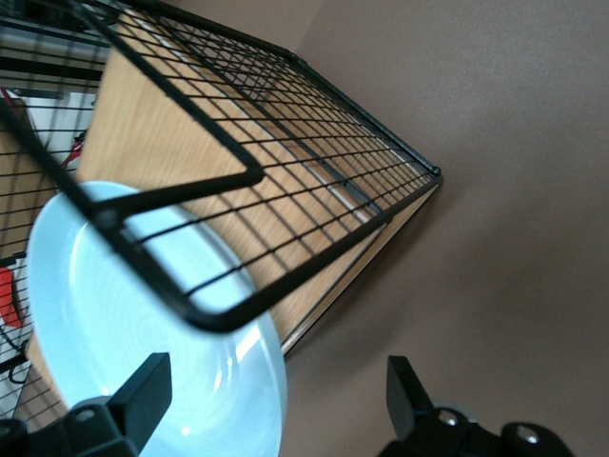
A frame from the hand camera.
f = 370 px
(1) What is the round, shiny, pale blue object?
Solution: a plate
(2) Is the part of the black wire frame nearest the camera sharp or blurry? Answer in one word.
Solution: Blurry
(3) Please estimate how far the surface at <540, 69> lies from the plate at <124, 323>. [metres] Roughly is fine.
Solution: 0.30 m.
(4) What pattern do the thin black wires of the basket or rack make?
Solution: They cross to form a grid of small rectangles.
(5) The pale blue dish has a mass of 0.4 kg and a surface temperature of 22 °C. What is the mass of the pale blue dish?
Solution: 0.4 kg
